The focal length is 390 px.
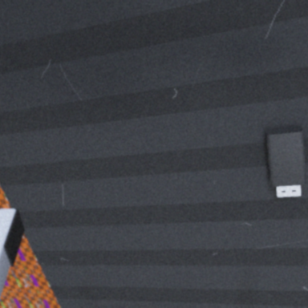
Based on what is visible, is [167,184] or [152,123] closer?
[152,123]

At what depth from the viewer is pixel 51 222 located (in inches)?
12.44

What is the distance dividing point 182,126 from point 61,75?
8.3 centimetres

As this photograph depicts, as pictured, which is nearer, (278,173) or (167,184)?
(278,173)

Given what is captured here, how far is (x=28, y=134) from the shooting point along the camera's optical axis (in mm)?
274

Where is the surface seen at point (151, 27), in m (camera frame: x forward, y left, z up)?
(0.218, 0.002, 0.071)

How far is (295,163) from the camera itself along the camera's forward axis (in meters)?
0.24

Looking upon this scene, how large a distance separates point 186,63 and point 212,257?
0.15m

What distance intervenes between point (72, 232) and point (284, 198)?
0.546 feet

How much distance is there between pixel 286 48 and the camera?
21.1 centimetres

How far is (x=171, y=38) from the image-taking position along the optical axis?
21.9cm

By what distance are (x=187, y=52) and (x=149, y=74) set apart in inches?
1.03

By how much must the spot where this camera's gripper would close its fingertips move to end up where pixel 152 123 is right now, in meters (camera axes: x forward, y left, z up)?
(0.119, 0.010, 0.041)

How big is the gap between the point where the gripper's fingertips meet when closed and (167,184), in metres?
0.14

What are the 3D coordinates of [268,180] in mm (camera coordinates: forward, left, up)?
(255, -74, -17)

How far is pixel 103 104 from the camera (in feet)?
0.82

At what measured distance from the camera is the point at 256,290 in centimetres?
30.9

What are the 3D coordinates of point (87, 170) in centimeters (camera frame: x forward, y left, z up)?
(28.0, 4.8, -1.2)

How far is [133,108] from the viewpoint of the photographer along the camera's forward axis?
9.72 inches

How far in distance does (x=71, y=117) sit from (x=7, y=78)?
4.9cm

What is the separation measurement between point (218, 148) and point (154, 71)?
6.4 centimetres

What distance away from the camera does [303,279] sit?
293 mm
